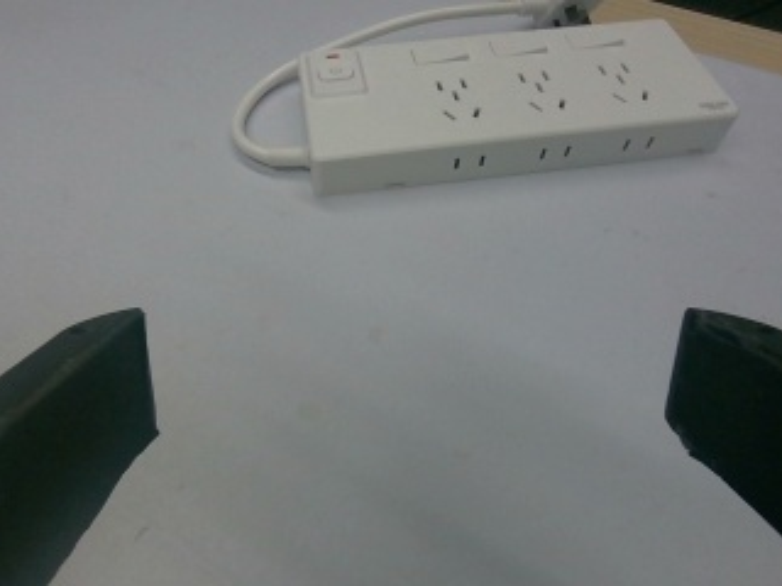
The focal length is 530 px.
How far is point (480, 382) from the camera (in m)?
0.209
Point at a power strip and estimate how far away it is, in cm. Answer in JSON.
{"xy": [460, 108], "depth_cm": 26.1}
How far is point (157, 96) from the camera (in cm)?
30.8
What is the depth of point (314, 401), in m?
0.205
